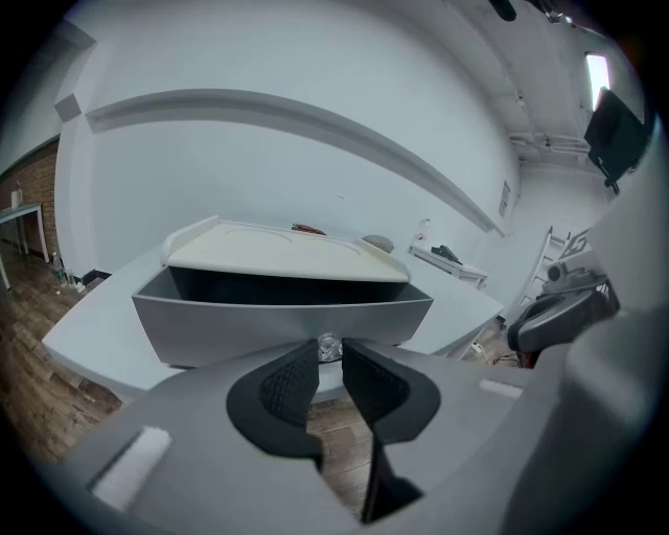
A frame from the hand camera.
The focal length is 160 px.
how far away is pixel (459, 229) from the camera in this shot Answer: Roughly 158 cm from the viewpoint.
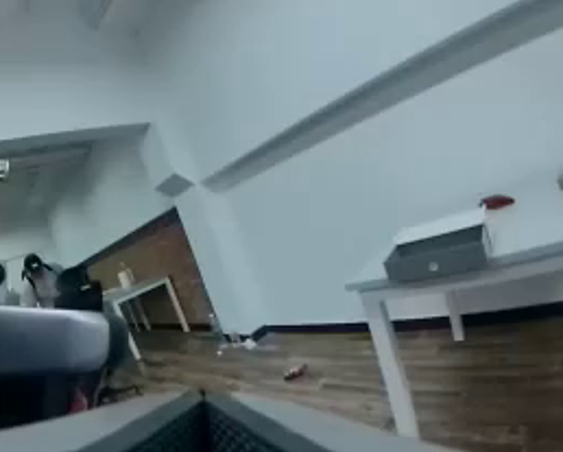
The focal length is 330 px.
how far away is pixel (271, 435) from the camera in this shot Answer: Roughly 8 cm from the viewpoint.
